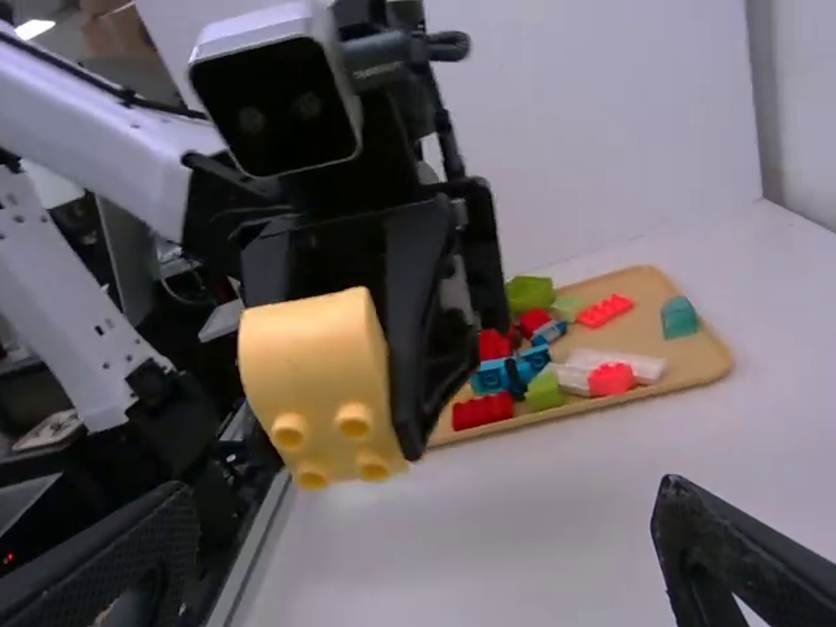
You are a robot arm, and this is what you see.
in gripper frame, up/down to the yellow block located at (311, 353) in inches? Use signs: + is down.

-0.6

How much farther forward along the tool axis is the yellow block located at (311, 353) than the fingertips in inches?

1.3

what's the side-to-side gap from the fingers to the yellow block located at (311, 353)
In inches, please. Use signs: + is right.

-1.0

